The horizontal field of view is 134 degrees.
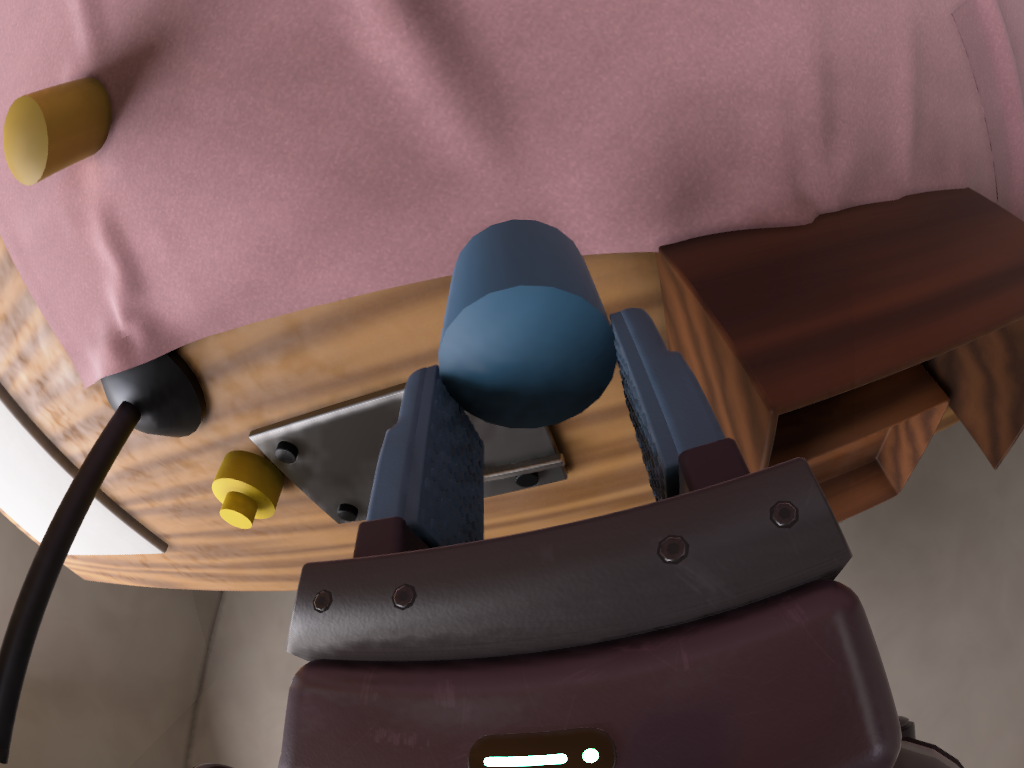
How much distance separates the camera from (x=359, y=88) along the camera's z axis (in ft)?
0.517

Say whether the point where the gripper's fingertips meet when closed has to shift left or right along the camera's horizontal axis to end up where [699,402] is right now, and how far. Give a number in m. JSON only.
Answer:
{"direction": "right", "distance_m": 0.029}

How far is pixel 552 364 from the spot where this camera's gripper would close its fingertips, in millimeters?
18

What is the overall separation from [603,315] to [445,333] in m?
0.041

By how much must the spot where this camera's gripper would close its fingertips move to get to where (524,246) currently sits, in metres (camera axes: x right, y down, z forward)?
(-0.005, -0.041, -0.008)

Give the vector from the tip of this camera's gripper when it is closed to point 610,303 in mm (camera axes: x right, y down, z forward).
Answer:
(48, -47, 110)

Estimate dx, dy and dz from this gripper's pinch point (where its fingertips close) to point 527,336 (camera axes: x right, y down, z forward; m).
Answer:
(-0.004, -0.013, -0.023)

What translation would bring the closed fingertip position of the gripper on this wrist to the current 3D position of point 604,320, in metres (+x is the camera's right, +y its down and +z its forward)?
(0.016, -0.017, -0.020)

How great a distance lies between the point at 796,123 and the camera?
16.3 centimetres

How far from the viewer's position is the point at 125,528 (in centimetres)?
40.2

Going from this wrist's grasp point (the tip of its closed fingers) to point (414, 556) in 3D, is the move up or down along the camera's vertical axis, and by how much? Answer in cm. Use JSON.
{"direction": "down", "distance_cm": 2.9}

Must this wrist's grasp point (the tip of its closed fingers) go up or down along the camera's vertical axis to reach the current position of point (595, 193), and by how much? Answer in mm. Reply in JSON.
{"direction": "up", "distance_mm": 93}

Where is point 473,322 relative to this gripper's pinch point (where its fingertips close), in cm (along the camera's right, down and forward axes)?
(-1.8, -1.6, -2.2)

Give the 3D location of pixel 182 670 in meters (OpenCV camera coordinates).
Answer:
(-1.955, 1.699, 1.665)

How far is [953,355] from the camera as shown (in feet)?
0.741

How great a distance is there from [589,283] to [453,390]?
0.163 ft

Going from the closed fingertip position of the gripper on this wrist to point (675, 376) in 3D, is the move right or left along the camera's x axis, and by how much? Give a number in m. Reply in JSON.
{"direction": "right", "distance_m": 0.027}

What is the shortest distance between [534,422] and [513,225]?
2.53 inches

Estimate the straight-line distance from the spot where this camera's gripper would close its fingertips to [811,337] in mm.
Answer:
101

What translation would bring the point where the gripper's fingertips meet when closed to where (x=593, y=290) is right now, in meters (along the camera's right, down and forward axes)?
(0.015, -0.027, -0.011)
